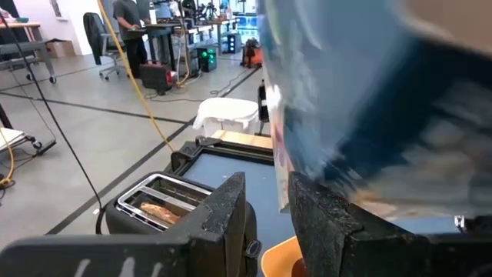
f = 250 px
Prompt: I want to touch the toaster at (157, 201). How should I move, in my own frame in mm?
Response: 158 mm to the left, 176 mm down and 251 mm forward in the hand's frame.

